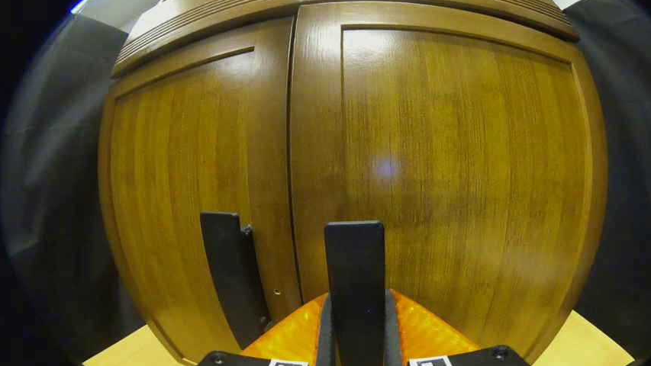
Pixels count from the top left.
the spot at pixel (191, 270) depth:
200 mm
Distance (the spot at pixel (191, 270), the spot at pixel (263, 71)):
213 mm
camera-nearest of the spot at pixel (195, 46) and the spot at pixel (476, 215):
the spot at pixel (476, 215)
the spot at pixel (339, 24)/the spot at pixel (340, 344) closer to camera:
the spot at pixel (340, 344)
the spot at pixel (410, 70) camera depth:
150 mm
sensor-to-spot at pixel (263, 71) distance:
173 mm
